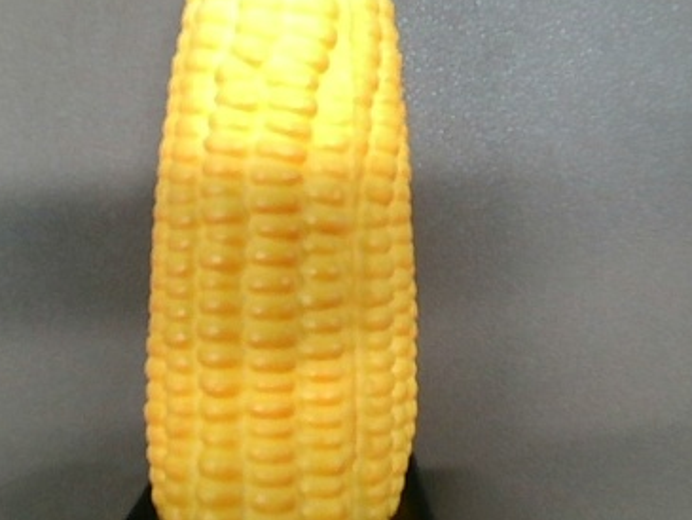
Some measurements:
Work out how far the cob at (281, 255) is from the camera's viewpoint. Measure in centimetres. No need to be exact. Leave out the unit.
11
From the camera, how far is pixel (437, 253)? Measure in centimetres. No need to be exact. Leave out the unit.
15
what depth is pixel (582, 456) at
Measure in centimetres. No need to be exact. Leave out the unit.
16
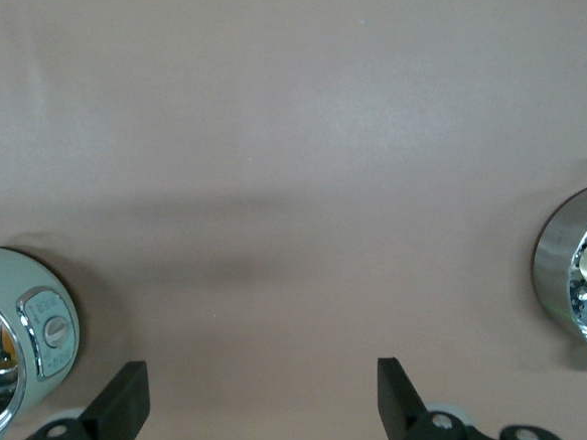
Work out how far pixel (540, 77) is from the camera's viewpoint. Measure in centimetres. No need to be exact. Leave out the unit.
51
From the camera, how far is pixel (185, 388)? Measure in centimetres. No need to be exact. Leave out the unit.
61
what depth is pixel (463, 274) at
Measure in centimetres. No need to be exact. Leave out the unit.
56
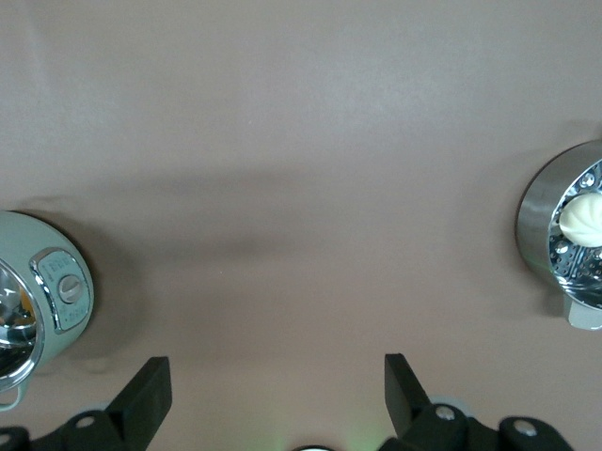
Work out how far pixel (417, 140) is from the camera's viewpoint. Measure in centimetres. No need to be exact. Leave out the unit.
53
From the camera, how far is the steel steamer pot at (538, 226)? Measure in centimetres. No need to be exact. Leave out the unit.
51
what depth is the white bun at (583, 219) at
Measure in centimetres. No need to be exact. Leave out the unit.
52
